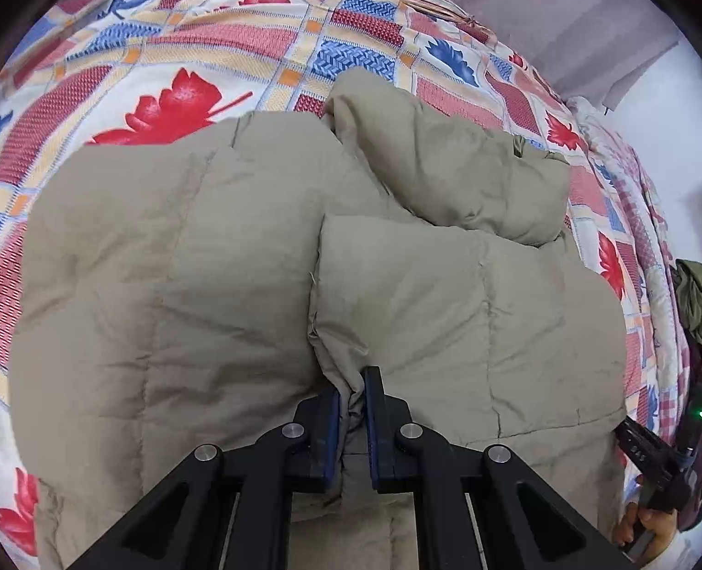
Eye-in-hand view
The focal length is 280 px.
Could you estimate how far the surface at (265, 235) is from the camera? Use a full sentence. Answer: The estimated depth of the surface at (265, 235) from the camera is 4.5 inches.
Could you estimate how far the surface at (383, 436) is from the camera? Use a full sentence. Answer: The estimated depth of the surface at (383, 436) from the camera is 2.9 inches.
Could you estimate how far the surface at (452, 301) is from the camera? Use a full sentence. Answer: The estimated depth of the surface at (452, 301) from the camera is 5.2 inches.
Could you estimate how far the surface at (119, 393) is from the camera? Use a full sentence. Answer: The estimated depth of the surface at (119, 393) from the camera is 2.9 inches.
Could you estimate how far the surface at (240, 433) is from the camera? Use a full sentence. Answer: The estimated depth of the surface at (240, 433) from the camera is 3.4 inches.
